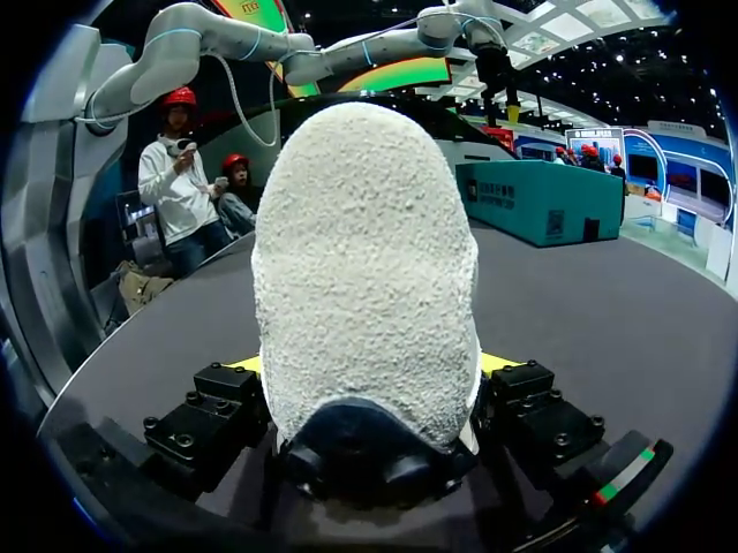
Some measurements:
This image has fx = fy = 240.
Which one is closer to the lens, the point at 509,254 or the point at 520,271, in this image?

the point at 520,271

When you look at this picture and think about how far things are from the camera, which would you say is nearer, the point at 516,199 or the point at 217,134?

the point at 516,199

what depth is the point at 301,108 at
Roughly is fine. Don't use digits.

two thousand one hundred seventy-three millimetres

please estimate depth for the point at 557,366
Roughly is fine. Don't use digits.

one hundred sixteen millimetres

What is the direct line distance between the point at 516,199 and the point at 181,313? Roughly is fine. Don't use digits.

five hundred forty millimetres

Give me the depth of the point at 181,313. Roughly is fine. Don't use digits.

two hundred twenty-five millimetres

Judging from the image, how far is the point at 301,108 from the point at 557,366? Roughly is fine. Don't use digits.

two thousand eight hundred fifty-three millimetres

